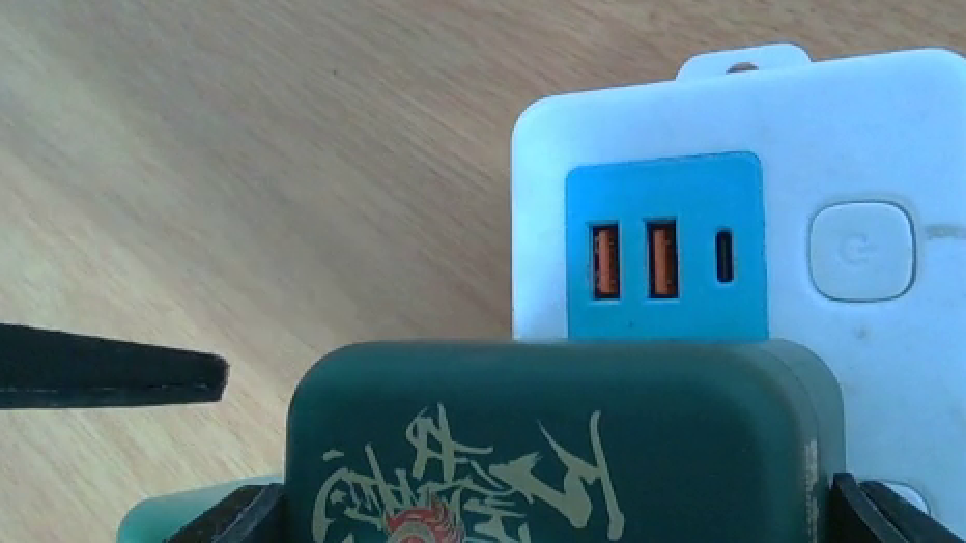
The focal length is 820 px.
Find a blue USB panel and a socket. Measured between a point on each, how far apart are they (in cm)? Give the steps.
Blue USB panel: at (660, 249), depth ~ 13.6 cm
Socket: at (892, 162), depth ~ 12.3 cm
Offset in the image plane ~ 3.6 cm
Depth offset = 13.6 - 12.3 = 1.3 cm
Total distance = sqrt(offset in the image plane**2 + depth offset**2) = sqrt(3.6**2 + 1.3**2) = 3.8 cm
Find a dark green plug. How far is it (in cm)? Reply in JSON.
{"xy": [560, 535], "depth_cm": 7.5}
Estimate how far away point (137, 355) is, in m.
0.098
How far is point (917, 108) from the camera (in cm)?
12.2
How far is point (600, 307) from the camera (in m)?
0.139
